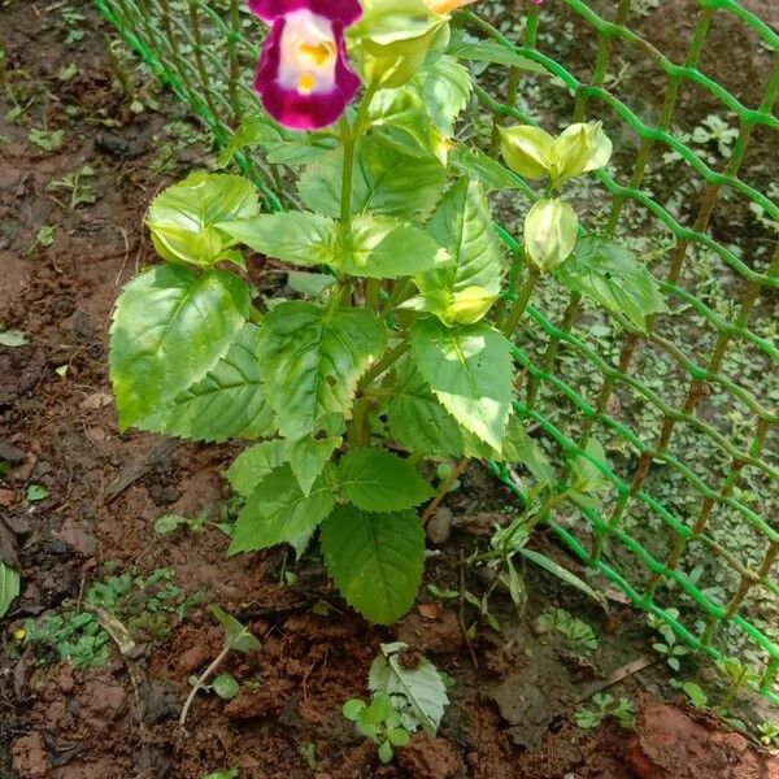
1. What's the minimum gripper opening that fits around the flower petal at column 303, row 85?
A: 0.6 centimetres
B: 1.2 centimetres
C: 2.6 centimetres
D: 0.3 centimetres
C
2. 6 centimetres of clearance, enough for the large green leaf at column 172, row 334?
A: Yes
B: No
A
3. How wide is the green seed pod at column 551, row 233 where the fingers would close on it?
1.5 centimetres
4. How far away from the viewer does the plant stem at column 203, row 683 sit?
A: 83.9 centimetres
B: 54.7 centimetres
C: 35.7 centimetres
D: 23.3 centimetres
B
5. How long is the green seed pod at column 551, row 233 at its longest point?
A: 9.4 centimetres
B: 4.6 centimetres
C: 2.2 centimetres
C
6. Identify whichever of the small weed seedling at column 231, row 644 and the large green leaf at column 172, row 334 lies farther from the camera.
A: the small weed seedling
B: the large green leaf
A
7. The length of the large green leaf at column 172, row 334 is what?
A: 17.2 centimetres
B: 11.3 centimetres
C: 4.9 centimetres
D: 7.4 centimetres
C
